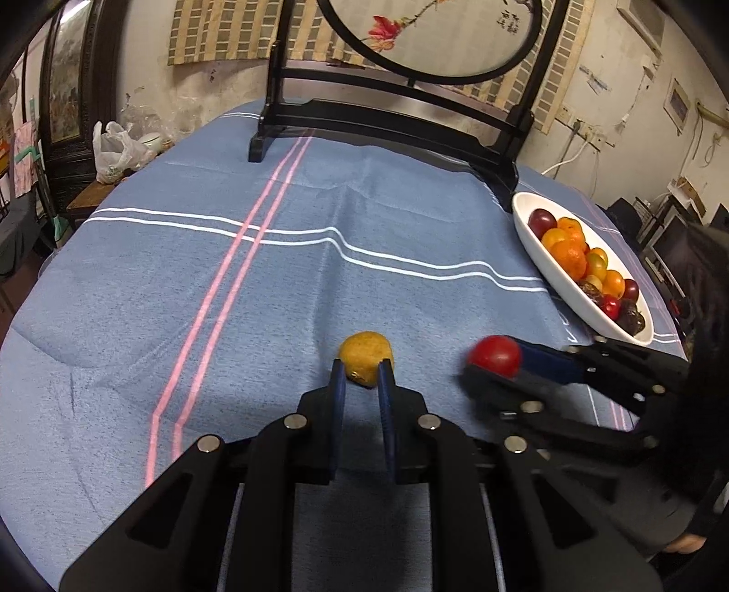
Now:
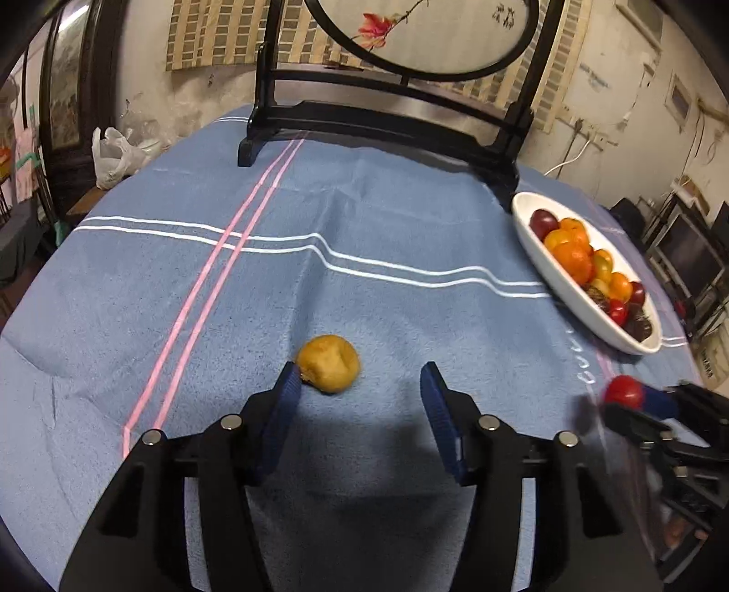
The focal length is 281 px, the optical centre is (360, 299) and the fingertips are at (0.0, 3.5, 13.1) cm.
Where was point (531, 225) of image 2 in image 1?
[530, 223]
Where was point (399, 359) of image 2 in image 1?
[412, 345]
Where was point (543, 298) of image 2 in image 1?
[541, 292]
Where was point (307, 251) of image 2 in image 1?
[325, 243]
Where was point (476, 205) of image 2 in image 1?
[478, 204]
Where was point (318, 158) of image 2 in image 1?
[328, 155]
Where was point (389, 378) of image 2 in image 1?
[404, 362]
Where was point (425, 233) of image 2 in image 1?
[431, 229]
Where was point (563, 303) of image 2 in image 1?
[560, 297]
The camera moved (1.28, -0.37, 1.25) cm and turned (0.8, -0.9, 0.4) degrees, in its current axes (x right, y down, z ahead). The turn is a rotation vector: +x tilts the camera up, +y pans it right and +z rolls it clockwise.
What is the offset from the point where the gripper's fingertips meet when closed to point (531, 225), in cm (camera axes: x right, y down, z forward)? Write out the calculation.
In image 1: (530, 223)
Lens distortion: too large to triangulate
Depth by eye ~ 25.9 cm
Right of the camera ~ 18.9 cm
Down from the camera ~ -8.2 cm
From the fingertips = (right, down, depth) - fingertips = (18.9, -8.2, 25.9) - (0.0, 3.5, 13.1) = (18.9, -11.7, 12.8) cm
Would closing now pinch that exact spot? no
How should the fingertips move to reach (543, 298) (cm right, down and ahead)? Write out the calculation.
In image 1: (541, 292)
Lens distortion: too large to triangulate
Depth by eye ~ 20.4 cm
Right of the camera ~ 15.8 cm
Down from the camera ~ -0.1 cm
From the fingertips = (right, down, depth) - fingertips = (15.8, -0.1, 20.4) - (0.0, 3.5, 13.1) = (15.8, -3.6, 7.3) cm
Would closing now pinch that exact spot? no
